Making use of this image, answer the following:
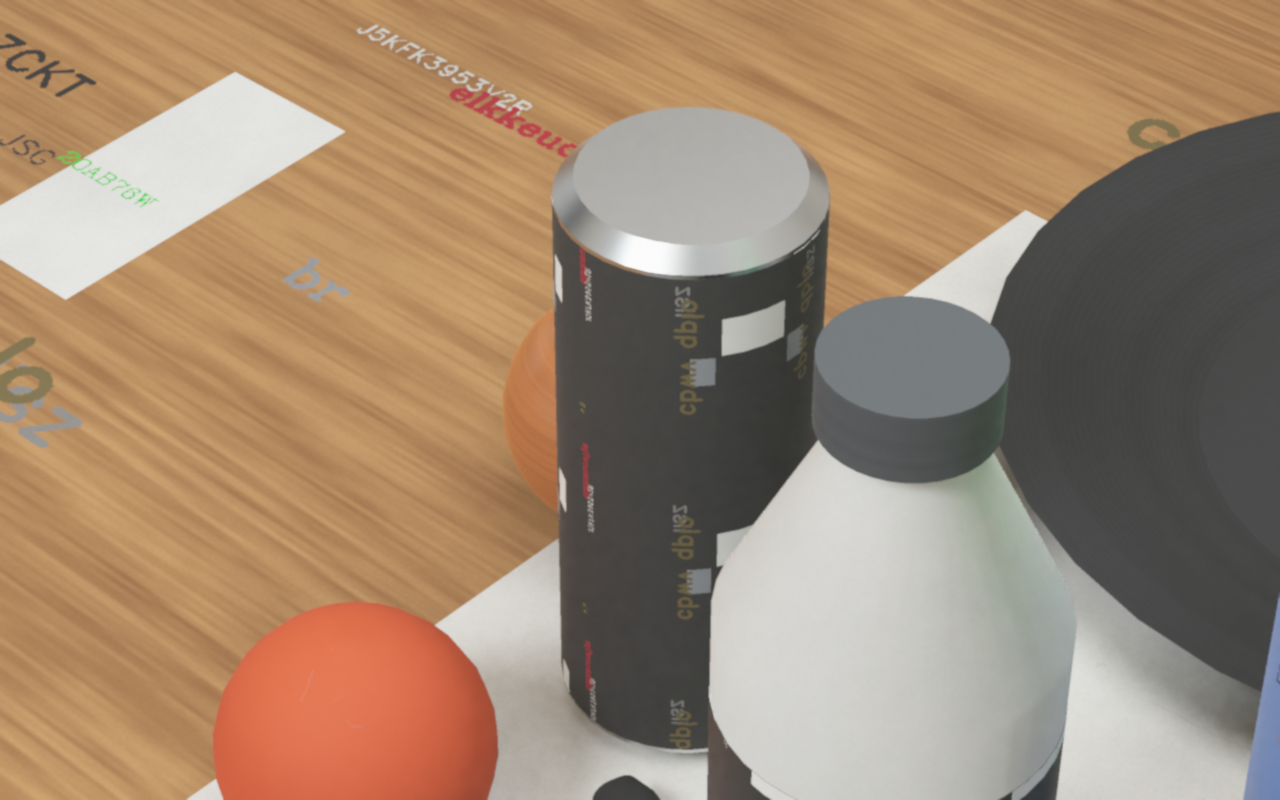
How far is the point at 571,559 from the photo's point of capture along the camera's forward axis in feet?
2.113

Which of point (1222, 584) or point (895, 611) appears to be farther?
point (1222, 584)

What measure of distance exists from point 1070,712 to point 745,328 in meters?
0.138

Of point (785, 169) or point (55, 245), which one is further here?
point (55, 245)

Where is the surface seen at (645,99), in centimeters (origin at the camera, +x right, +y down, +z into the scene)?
(0.2, -8.2, 85.7)

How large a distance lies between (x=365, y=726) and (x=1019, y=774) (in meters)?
0.145

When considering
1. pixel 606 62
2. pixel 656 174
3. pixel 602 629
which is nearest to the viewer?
pixel 656 174

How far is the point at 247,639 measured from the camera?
2.279ft

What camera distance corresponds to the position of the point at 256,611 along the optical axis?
2.302 feet

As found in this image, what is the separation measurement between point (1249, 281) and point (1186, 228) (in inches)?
0.82

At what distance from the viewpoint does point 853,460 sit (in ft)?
1.579

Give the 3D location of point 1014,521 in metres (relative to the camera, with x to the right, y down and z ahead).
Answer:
(0.059, 0.019, 0.498)

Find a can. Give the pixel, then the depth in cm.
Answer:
[674,392], 59.7 cm

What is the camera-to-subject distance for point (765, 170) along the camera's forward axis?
59.8cm

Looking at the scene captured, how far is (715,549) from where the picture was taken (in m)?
0.623

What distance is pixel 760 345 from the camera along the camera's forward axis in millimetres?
594

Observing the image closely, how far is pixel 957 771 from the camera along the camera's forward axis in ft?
1.643

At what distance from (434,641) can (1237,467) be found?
8.41 inches
